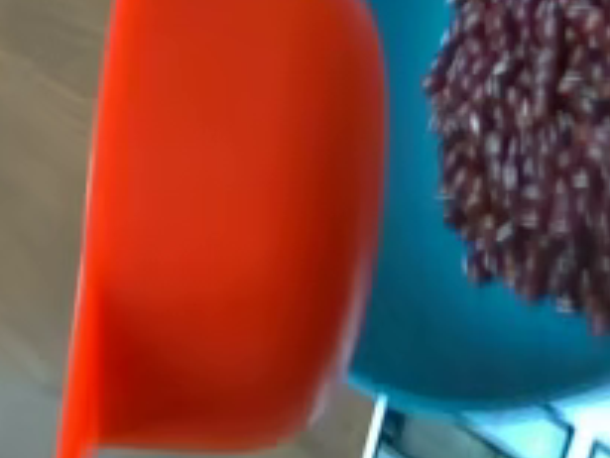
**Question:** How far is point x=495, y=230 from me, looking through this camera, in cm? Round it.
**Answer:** 26 cm

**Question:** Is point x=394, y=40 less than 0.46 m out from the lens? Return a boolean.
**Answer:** true

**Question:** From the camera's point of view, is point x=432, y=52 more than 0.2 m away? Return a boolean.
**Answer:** true

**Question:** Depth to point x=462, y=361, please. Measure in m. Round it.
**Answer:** 0.24 m

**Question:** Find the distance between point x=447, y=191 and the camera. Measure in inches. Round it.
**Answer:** 11 in

